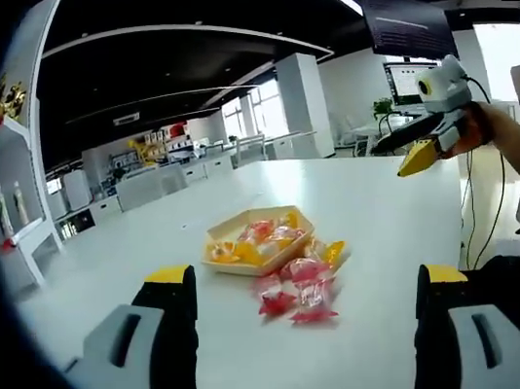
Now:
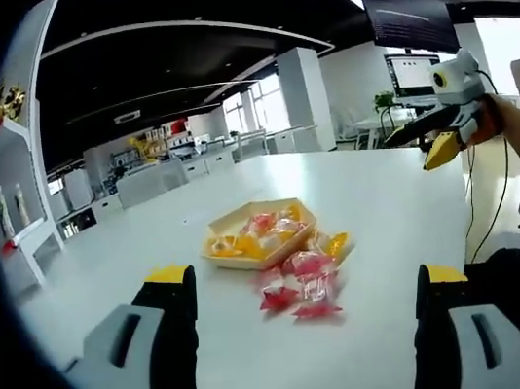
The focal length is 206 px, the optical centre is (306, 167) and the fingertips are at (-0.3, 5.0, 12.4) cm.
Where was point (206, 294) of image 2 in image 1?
[206, 296]
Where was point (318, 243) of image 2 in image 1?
[316, 251]
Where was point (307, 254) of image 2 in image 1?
[304, 261]
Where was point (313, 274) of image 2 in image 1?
[310, 280]
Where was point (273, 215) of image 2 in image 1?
[271, 222]
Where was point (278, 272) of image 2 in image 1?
[277, 278]
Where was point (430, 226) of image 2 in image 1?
[425, 233]
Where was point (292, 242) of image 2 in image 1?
[290, 249]
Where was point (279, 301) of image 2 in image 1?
[277, 306]
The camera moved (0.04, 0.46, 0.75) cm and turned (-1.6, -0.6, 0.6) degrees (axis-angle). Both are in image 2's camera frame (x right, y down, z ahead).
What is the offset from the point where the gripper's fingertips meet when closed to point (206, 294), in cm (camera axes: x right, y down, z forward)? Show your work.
In image 1: (206, 296)
Lens distortion: too large to triangulate
Depth: about 21.8 cm
Right of the camera: about -13.6 cm
Down from the camera: about 17.4 cm
Offset = (right, down, depth) - fingertips = (-13.6, 17.4, 21.8) - (-0.3, 5.0, 12.4) = (-13.3, 12.4, 9.4) cm
Would closing now pinch that exact spot? no
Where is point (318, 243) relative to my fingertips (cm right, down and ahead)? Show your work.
In image 1: (316, 251)
Lens distortion: small
Corrected for the turn = (316, 251) rotated by (1.6, 0.6, -0.6) degrees = (319, 244)
Shift in x = 319 - 318 = 1 px, too small to triangulate
Depth: about 27.1 cm
Right of the camera: about 1.7 cm
Down from the camera: about 10.6 cm
Offset = (right, down, depth) - fingertips = (1.7, 10.6, 27.1) - (-0.3, 5.0, 12.4) = (2.0, 5.6, 14.7) cm
Would closing now pinch that exact spot? no
